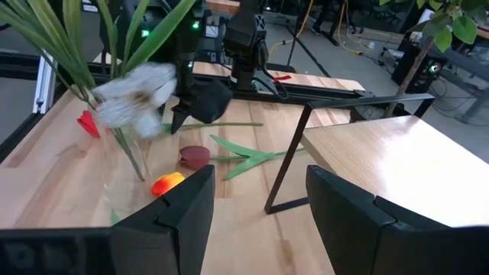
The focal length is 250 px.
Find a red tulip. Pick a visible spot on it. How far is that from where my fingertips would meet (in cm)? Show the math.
Where the fingertips would meet: at (267, 178), depth ≈ 10.9 cm
Red tulip: at (195, 153), depth ≈ 37.8 cm
Forward = object depth - fingertip depth = 37.8 - 10.9 = 26.9 cm
Right of the fingertips ≈ -8.3 cm
Down from the fingertips ≈ 0.9 cm
Total distance = sqrt(forward^2 + right^2 + down^2) = sqrt(26.9^2 + (-8.3)^2 + 0.9^2) = 28.2 cm
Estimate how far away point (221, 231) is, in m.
0.314
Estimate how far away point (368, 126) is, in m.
0.296
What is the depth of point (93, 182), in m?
0.335
